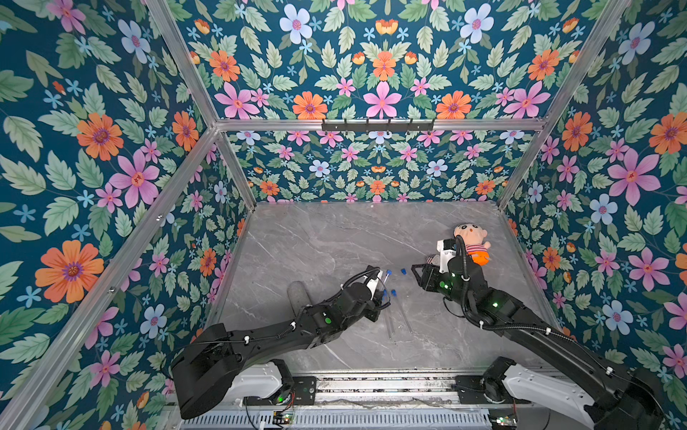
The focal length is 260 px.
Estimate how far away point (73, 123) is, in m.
0.516
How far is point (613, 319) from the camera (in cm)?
73.0
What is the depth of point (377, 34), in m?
0.746
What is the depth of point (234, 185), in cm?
113.2
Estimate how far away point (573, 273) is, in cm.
87.6
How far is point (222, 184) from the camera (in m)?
1.047
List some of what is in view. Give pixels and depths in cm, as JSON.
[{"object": "grey oval stone", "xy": [298, 296], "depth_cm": 91.0}, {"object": "metal hook rail", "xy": [346, 127], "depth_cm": 94.2}]
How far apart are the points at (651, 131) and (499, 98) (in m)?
0.410
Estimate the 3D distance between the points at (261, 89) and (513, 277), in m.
1.114
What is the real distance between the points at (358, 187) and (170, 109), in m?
0.711
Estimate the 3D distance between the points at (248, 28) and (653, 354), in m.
1.335
